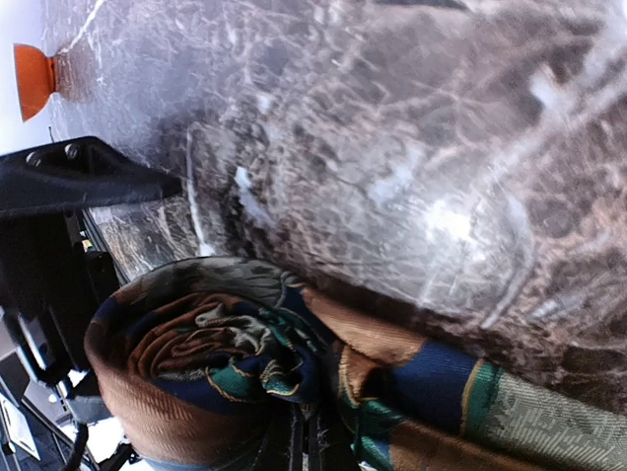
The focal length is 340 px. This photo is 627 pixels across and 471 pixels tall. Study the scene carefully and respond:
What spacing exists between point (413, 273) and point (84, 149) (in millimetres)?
141

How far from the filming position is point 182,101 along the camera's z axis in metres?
0.102

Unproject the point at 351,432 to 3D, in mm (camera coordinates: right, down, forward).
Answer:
(9, 45, 67)

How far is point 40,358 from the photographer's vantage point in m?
0.120

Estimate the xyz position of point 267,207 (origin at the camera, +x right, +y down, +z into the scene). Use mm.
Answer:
(-12, -7, 89)

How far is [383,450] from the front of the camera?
6.2 centimetres

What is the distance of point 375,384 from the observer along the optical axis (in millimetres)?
68

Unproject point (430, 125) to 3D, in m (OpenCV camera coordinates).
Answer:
(0.019, -0.018, 0.051)

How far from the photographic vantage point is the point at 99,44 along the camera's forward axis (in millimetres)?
154

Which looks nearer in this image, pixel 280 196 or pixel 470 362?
pixel 470 362

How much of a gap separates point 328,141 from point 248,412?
0.065 meters

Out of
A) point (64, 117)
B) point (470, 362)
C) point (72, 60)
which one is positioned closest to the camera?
point (470, 362)

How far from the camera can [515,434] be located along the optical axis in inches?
1.93

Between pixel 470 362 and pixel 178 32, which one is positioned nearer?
pixel 470 362

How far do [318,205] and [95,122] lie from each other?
0.218 meters

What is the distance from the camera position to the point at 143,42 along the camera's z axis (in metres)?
0.111

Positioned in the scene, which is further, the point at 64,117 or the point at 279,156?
the point at 64,117

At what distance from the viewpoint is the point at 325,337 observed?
3.01 inches

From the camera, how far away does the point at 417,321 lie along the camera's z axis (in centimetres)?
6.7

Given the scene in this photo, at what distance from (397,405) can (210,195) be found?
85 mm

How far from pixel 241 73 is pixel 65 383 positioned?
17.1cm

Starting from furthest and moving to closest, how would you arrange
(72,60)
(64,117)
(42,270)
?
(64,117)
(72,60)
(42,270)
